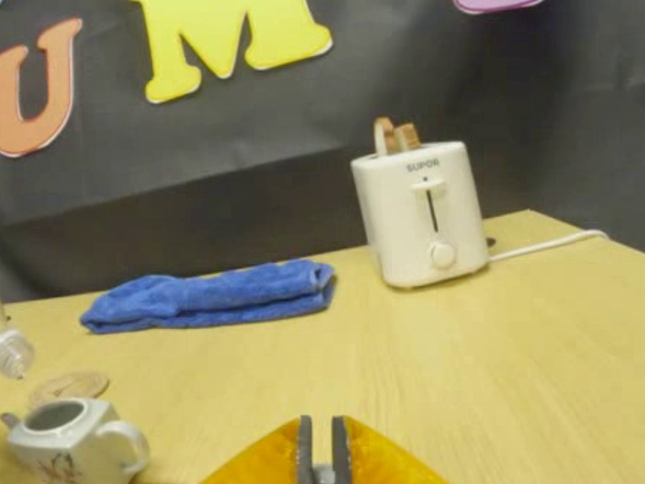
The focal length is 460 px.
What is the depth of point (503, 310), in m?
0.380
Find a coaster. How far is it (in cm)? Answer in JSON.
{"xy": [69, 387], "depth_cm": 37.0}
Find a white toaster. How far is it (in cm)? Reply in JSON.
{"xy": [418, 216], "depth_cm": 48.2}
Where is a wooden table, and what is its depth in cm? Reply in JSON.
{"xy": [553, 365], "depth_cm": 26.2}
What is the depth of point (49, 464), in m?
0.172
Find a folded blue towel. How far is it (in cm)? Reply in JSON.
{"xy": [209, 295], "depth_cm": 52.3}
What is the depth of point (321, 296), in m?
0.502
